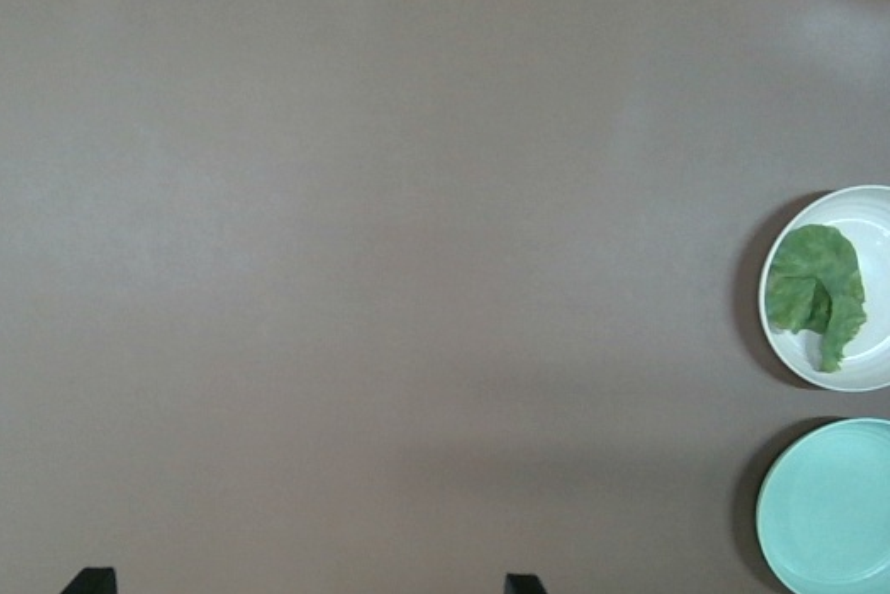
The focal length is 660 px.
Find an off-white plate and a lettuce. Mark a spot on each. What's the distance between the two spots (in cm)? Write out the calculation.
Off-white plate: at (843, 201), depth ≈ 62.8 cm
Lettuce: at (819, 292), depth ≈ 62.9 cm
Difference in the image plane ≈ 9.1 cm
Depth difference = 62.9 − 62.8 = 0.1 cm
Total distance = √(difference in the image plane² + depth difference²) = √(9.1² + 0.1²) = 9.1 cm
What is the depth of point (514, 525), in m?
0.675
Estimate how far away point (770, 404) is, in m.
0.664
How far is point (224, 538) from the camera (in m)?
0.675
